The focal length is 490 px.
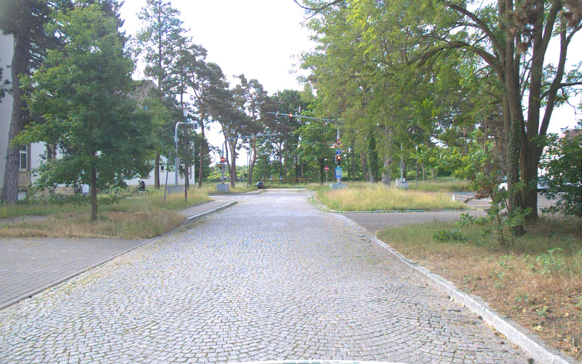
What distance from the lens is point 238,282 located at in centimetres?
754

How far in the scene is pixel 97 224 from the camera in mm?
16102

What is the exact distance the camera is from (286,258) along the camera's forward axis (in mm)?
9699

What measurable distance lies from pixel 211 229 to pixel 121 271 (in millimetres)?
6986

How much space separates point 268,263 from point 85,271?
348cm

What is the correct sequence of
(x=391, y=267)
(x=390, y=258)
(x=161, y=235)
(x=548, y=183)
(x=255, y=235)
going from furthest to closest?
(x=161, y=235), (x=255, y=235), (x=548, y=183), (x=390, y=258), (x=391, y=267)

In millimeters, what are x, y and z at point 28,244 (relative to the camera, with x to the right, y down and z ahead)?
(-6910, 1625, 12654)

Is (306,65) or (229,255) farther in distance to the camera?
(306,65)

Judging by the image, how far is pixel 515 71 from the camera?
1258 cm

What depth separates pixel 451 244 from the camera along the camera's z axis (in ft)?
31.7

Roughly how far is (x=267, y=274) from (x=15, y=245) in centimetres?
800

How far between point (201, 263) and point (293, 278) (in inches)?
92.5

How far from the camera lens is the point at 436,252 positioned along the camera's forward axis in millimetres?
9299

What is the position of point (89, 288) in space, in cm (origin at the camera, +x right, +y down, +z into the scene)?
(-313, 159, 743)

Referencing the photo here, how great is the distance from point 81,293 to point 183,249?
13.8 feet

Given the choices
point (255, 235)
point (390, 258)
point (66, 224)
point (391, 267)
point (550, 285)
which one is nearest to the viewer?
point (550, 285)

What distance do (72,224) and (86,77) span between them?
15.2ft

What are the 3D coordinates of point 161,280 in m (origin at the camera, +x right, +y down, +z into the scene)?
(-2.11, 1.52, 7.70)

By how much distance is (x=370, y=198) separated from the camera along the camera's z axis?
25758 mm

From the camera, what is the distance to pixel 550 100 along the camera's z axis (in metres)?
12.4

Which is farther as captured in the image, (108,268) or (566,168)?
(566,168)

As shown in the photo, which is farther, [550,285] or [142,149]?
[142,149]

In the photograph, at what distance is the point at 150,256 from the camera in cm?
1054
